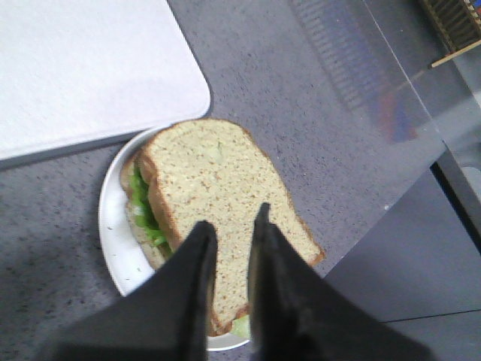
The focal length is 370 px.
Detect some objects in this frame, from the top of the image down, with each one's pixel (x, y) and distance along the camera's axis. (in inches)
white cutting board: [72, 72]; 11.2 in
sandwich: [213, 171]; 10.6 in
white plate: [128, 266]; 10.1 in

